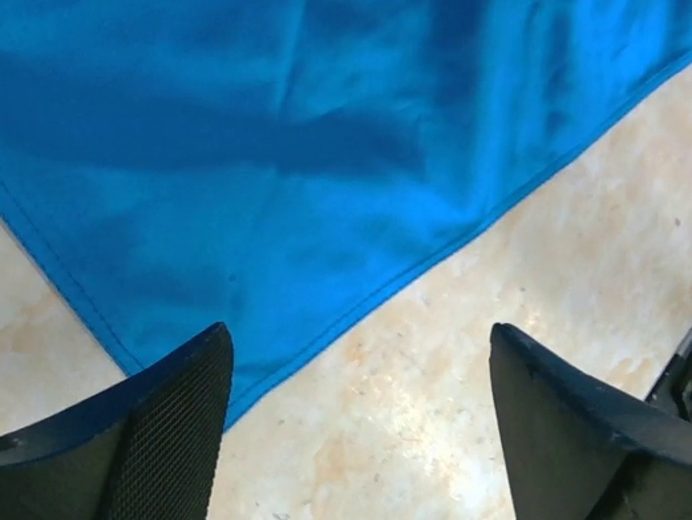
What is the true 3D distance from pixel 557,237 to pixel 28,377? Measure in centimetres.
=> about 24.9 centimetres
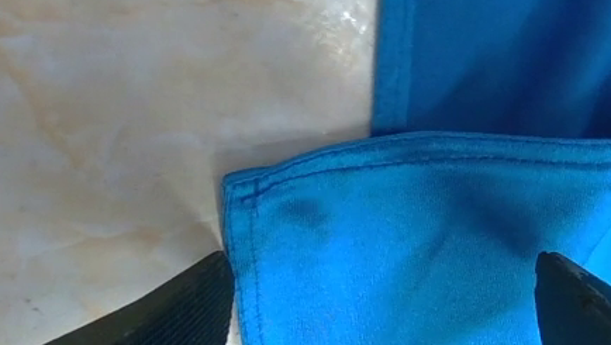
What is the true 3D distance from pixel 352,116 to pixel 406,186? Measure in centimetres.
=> about 2.5 centimetres
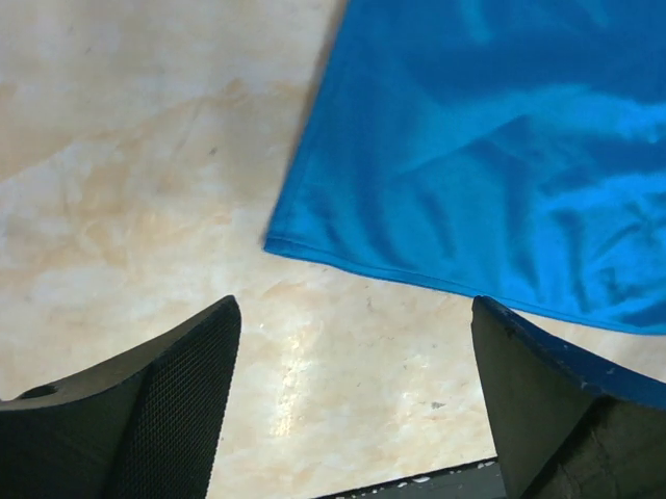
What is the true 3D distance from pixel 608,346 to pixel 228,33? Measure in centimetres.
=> about 35.7 centimetres
